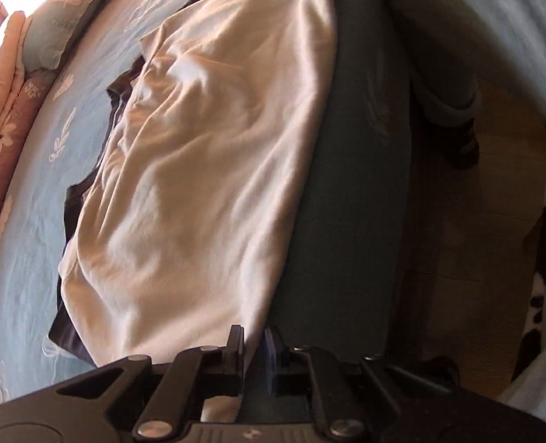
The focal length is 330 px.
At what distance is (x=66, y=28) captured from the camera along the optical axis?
736 millimetres

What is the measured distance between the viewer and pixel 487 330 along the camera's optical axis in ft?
1.640

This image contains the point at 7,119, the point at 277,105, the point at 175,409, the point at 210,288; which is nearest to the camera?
the point at 175,409

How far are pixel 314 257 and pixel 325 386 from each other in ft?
0.305

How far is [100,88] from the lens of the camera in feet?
1.572

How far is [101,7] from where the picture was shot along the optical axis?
82.6cm

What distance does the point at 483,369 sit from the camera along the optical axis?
0.480 metres

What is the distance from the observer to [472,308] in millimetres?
529

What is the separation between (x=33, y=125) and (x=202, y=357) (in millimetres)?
1072

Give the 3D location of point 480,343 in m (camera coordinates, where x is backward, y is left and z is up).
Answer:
(-0.499, -0.400, -0.217)

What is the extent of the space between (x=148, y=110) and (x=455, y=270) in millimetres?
588

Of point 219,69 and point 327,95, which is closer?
point 327,95

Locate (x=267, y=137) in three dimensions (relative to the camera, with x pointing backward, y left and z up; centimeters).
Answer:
(-20.3, 0.3, 5.3)

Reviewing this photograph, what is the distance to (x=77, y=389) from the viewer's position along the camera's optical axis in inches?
2.65

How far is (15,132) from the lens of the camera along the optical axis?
76.8cm

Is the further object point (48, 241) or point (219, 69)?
point (48, 241)

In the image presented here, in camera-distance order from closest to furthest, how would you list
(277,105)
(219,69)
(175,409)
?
(175,409), (277,105), (219,69)

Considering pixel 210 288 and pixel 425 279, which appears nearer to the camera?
pixel 210 288

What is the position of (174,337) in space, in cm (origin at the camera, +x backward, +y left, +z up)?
(-18.2, 5.9, -6.9)

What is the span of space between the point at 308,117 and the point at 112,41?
0.612m

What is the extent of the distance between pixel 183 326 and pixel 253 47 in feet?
0.719

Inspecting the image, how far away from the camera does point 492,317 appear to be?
19.79 inches

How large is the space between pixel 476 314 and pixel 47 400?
657 mm
